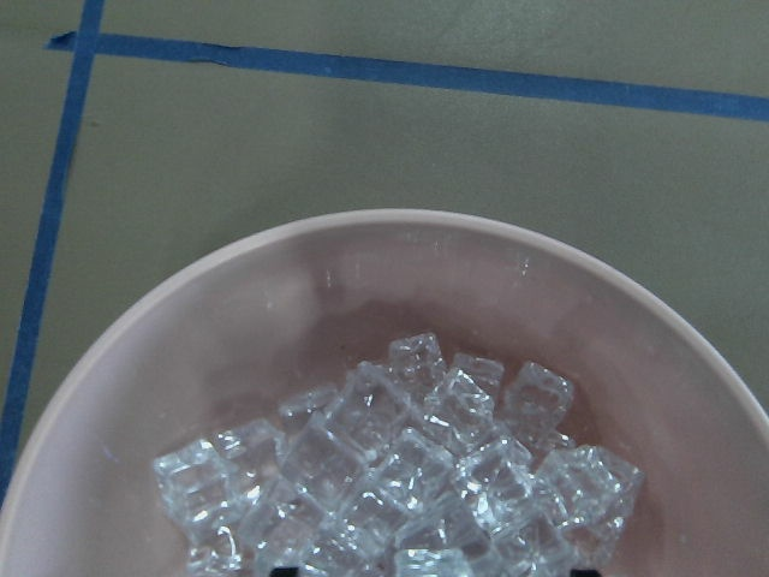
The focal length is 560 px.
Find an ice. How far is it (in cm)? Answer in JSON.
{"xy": [198, 495], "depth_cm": 19.1}
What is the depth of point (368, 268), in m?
0.16
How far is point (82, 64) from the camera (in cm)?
25.2
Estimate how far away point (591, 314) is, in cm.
15.0
